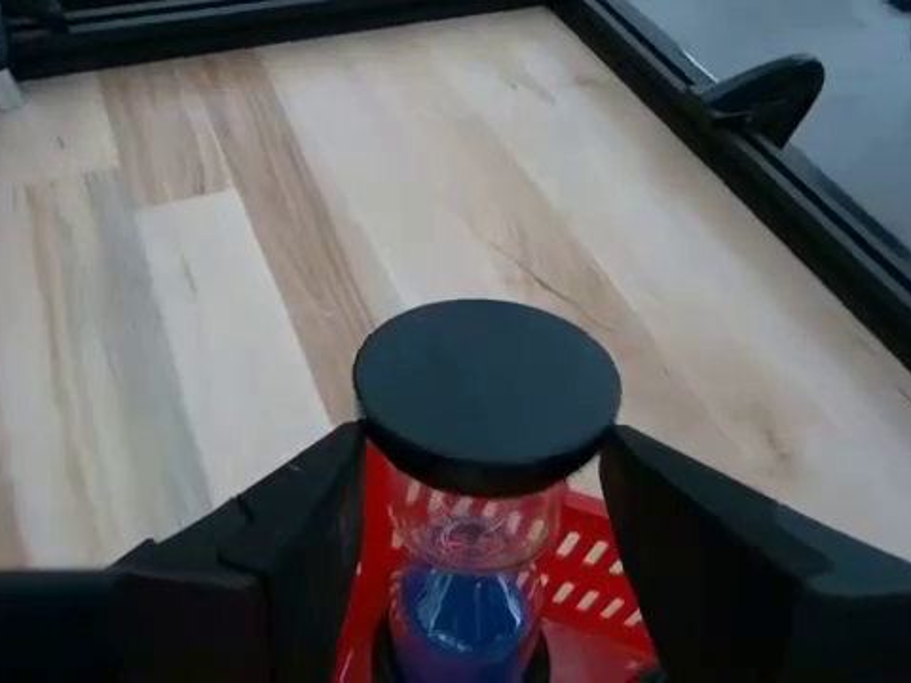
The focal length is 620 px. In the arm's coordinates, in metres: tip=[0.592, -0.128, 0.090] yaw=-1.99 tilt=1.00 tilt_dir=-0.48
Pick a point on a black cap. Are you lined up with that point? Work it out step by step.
Black cap: pixel (483, 386)
Going straight down, the gripper lands at: (487, 448)
Gap right in the image ≈ -0.002 m
Gap up in the image ≈ 0.005 m
Image right, in the arm's axes = (cos(yaw), sin(yaw)) = (cos(-1.99), sin(-1.99)) = (-0.407, -0.913)
Image up, in the arm's axes = (-sin(yaw), cos(yaw)) = (0.913, -0.407)
Move = gap right · image right + gap up · image up = -0.002 · (-0.407, -0.913) + 0.005 · (0.913, -0.407) = (0.005, 0.000) m
Target = tip + move = (0.592, -0.128) + (0.005, 0.000) = (0.597, -0.128) m
Distance to move = √(0.005² + 0.000²) = 0.005 m
Lined up (within 0.02 m)? 0.005 < 0.02, so yes
